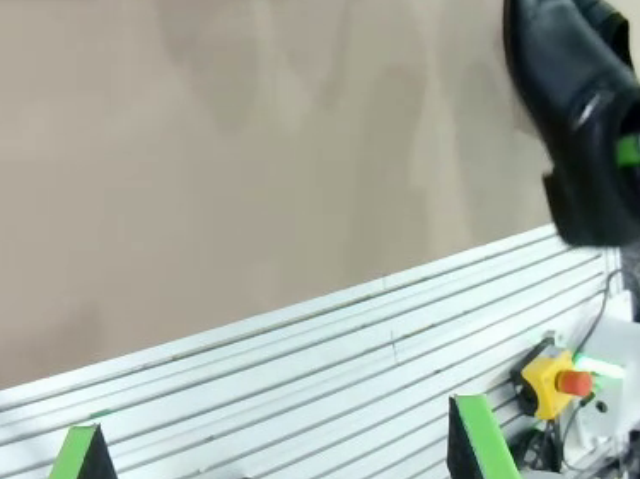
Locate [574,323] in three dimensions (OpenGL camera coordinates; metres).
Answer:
(0.406, -0.130, -0.924)

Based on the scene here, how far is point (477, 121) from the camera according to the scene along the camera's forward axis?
0.604m

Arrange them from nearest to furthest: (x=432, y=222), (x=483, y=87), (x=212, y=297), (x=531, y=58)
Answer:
(x=212, y=297)
(x=531, y=58)
(x=432, y=222)
(x=483, y=87)

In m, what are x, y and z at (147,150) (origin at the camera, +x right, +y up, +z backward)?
(-0.120, 0.063, -0.419)

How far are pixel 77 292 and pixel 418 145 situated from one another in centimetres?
32.7

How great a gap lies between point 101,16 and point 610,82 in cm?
39.2

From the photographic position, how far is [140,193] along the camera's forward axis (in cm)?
41.7

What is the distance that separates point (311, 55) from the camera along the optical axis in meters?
0.495

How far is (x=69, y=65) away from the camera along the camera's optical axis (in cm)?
38.7

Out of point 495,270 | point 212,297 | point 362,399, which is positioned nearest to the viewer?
point 212,297

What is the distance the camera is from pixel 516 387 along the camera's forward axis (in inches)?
33.36

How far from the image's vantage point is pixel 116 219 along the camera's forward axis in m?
0.407

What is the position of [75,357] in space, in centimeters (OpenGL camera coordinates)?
(-16.4, -8.0, -39.0)

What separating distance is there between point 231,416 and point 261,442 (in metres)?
0.048

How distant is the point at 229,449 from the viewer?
1.975 ft

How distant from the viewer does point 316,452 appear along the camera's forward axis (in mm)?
661

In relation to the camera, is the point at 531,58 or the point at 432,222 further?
the point at 432,222

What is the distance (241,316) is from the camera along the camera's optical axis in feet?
1.508

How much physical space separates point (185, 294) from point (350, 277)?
0.480ft

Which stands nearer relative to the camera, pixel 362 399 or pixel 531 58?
pixel 531 58

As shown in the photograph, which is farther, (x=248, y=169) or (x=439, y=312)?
(x=439, y=312)

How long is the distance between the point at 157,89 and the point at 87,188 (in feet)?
0.289

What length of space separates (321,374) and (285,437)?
7.9cm
